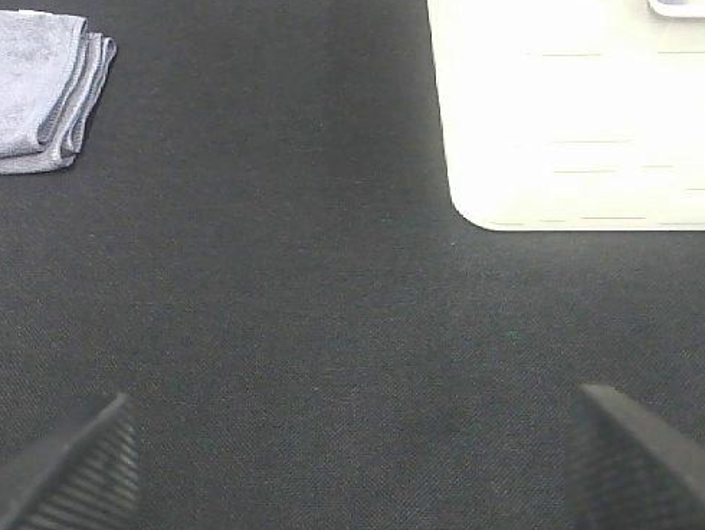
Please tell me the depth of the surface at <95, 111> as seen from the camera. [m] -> About 0.54 m from the camera.
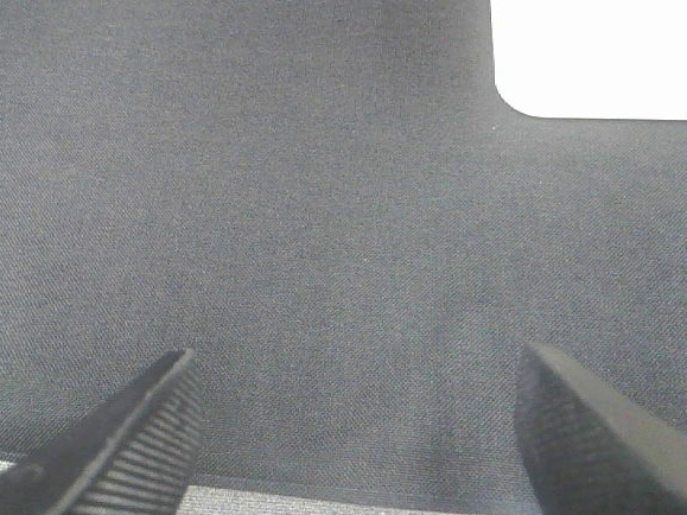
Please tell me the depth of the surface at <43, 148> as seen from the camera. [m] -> About 0.41 m from the camera.
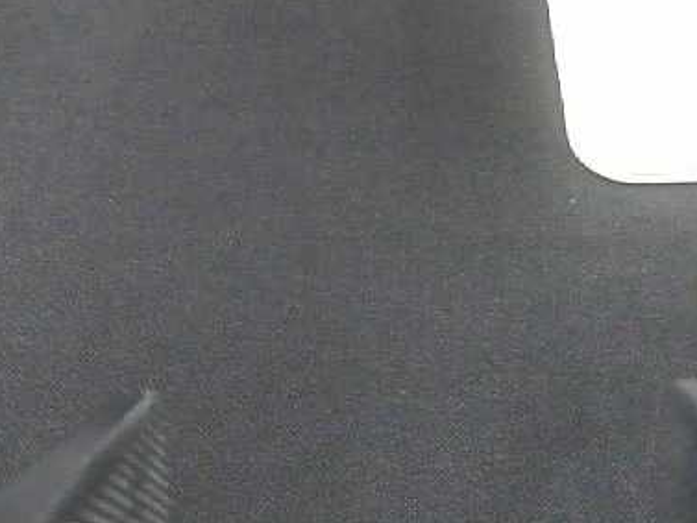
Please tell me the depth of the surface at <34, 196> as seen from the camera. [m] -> About 0.48 m from the camera.
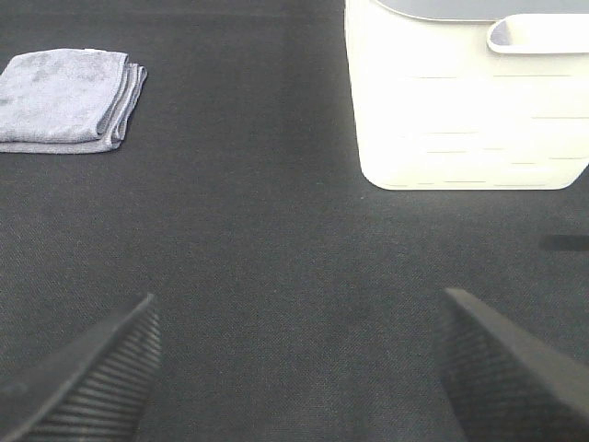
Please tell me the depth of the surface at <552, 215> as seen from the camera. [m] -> About 0.45 m from the camera.
